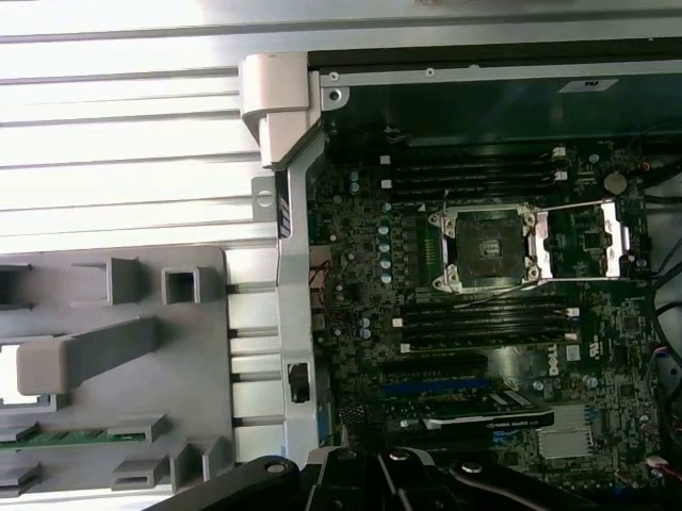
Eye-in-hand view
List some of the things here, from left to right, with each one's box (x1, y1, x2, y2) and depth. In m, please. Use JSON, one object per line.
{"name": "gray plastic tray", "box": [0, 247, 232, 492], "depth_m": 0.372}
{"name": "green computer motherboard", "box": [308, 141, 660, 491], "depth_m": 0.361}
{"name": "silver heatsink", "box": [537, 403, 592, 460], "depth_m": 0.357}

